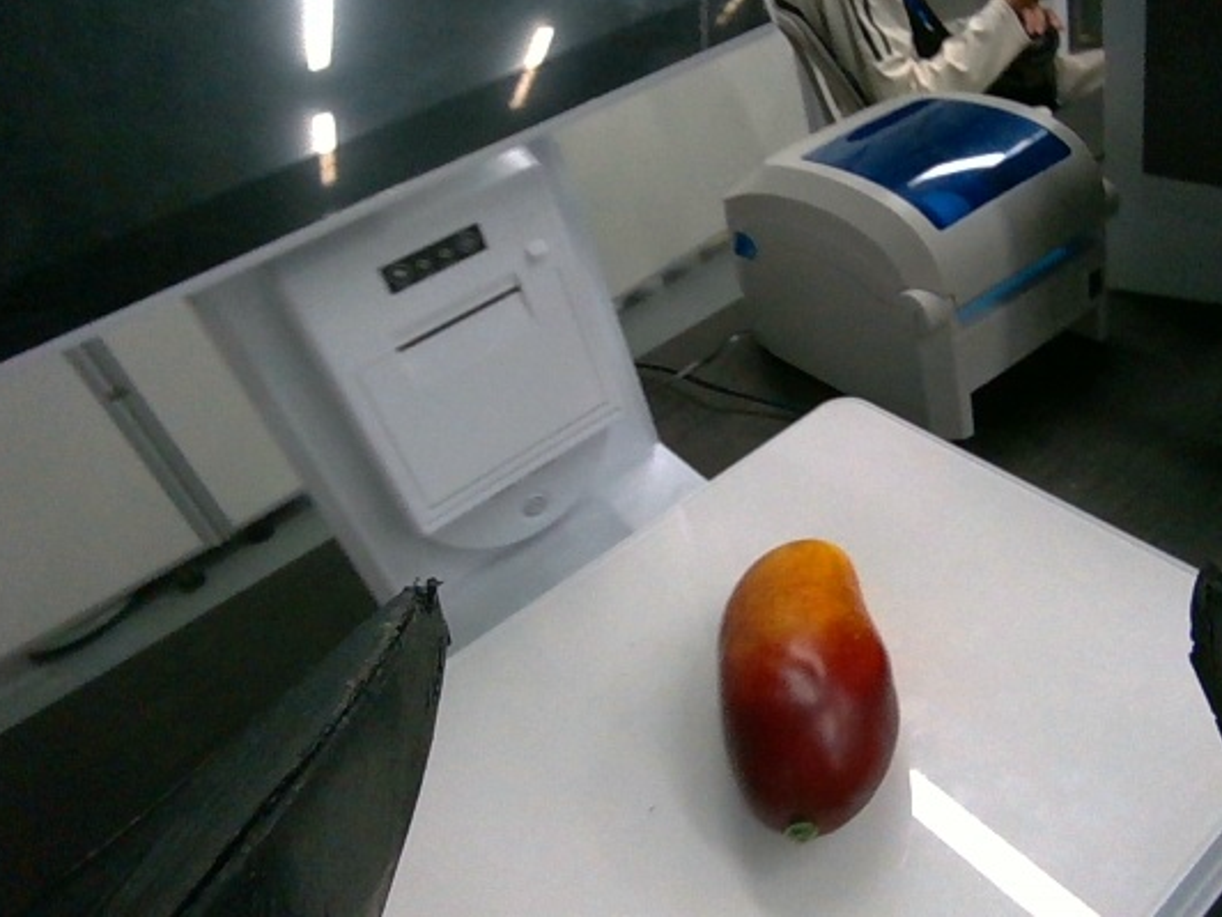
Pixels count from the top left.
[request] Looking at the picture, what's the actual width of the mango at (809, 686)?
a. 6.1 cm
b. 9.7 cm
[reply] a
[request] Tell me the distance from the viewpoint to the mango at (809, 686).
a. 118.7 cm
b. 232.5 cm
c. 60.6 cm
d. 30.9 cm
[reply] d
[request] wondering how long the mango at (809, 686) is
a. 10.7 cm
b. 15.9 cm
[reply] a
